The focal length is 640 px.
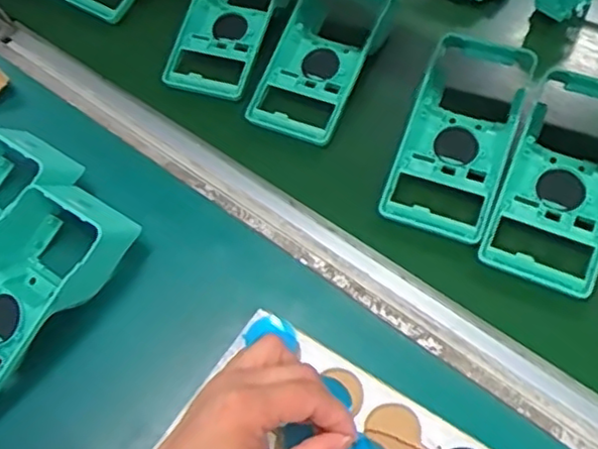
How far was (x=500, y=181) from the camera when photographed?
1.602 feet

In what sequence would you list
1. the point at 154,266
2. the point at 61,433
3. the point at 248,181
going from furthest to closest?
the point at 248,181 > the point at 154,266 > the point at 61,433

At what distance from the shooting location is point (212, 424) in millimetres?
315

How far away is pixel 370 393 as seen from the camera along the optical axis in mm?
419

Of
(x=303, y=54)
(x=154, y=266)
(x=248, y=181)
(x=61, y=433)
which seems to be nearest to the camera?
(x=61, y=433)

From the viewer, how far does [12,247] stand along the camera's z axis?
0.480m

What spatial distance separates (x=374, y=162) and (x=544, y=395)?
0.726 ft

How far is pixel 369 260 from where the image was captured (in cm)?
49.2

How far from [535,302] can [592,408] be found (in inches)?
3.18

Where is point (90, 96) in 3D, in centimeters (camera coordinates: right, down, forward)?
(-20.5, -12.6, 61.9)

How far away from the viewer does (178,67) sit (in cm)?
60.4

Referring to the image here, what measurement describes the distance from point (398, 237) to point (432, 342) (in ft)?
0.333

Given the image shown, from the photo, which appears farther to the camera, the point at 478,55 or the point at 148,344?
the point at 478,55

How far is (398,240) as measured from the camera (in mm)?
520

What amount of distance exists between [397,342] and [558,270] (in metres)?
0.127

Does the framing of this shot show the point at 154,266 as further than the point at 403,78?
No

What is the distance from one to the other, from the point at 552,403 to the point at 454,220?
5.70 inches

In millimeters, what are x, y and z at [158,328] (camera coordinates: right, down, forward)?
(-99, 73, 452)

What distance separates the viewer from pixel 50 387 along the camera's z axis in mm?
446

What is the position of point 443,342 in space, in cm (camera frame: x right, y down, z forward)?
(9.8, 8.0, 44.6)

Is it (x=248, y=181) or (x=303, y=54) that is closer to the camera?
(x=248, y=181)

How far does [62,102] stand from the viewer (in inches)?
24.21

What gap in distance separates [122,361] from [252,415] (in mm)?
166
